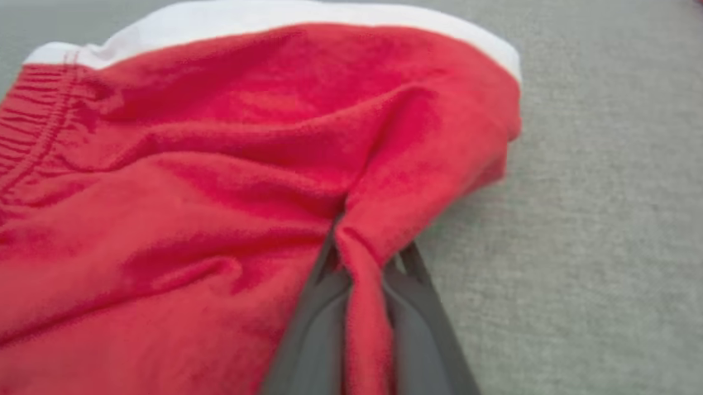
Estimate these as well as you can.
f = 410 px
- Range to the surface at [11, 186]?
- 132 mm
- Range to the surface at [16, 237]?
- 122 mm
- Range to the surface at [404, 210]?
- 94 mm
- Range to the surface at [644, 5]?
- 202 mm
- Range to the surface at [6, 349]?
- 105 mm
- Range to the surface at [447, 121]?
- 101 mm
